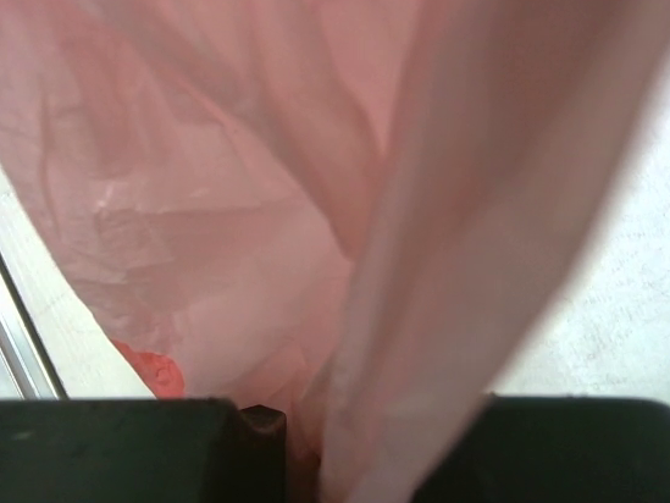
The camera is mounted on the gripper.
Tell me if pixel <518, 159> is nearer to the camera than 70 centimetres. Yep
Depth estimate for pixel <252, 487>, please. Use a full sentence. The range from the camera to pixel <252, 487> is 4.8 centimetres.
Under 20 centimetres from the camera, pixel <626, 142>? Nope
distance from camera to pixel <322, 192>? Use a full sentence. By my estimate, pixel <322, 192> is 28.1 centimetres from the camera.
I'd like the distance from the camera to pixel <37, 173>. Use a full sentence. The z-distance from the camera to pixel <37, 173> is 29.1 centimetres.
From the camera, how far is pixel <83, 176>? Use a full sentence. The estimated depth of pixel <83, 176> from the camera is 28.8 centimetres.
Does pixel <313, 126> fall at a range of less than 10 centimetres from the camera? Nope
how far is it pixel <626, 142> to pixel <322, 192>
Use a full sentence. The distance from pixel <626, 142> to pixel <322, 192> is 20.9 centimetres.
